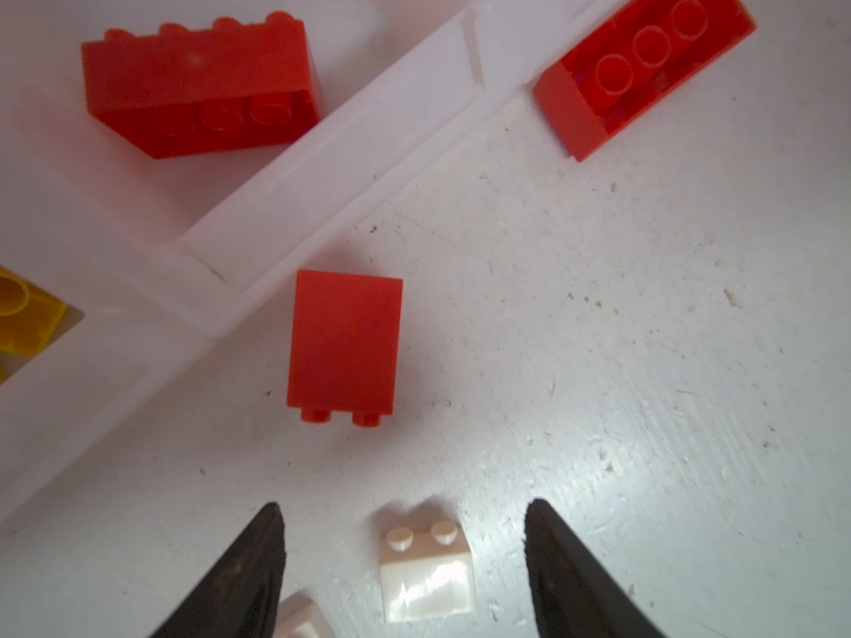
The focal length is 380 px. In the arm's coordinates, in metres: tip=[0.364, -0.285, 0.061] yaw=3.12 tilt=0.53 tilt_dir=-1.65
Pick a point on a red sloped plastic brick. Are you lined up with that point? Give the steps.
Red sloped plastic brick: pixel (678, 28)
Going straight down, the gripper lands at: (391, 466)
Error right in the picture ~ 0.096 m
Error up in the picture ~ 0.143 m
Picture right, in the arm's axes = (cos(yaw), sin(yaw)) = (cos(3.12), sin(3.12)) = (-1.000, 0.022)
Picture up, in the arm's axes = (-sin(yaw), cos(yaw)) = (-0.022, -1.000)
Move = error right * picture right + error up * picture up = 0.096 * (-1.000, 0.022) + 0.143 * (-0.022, -1.000) = (-0.099, -0.141) m
Target = tip + move = (0.364, -0.285) + (-0.099, -0.141) = (0.265, -0.426) m
Distance to move = sqrt((-0.099)**2 + (-0.141)**2) = 0.172 m
Lined up (within 0.02 m)? 0.172 >= 0.02, so no
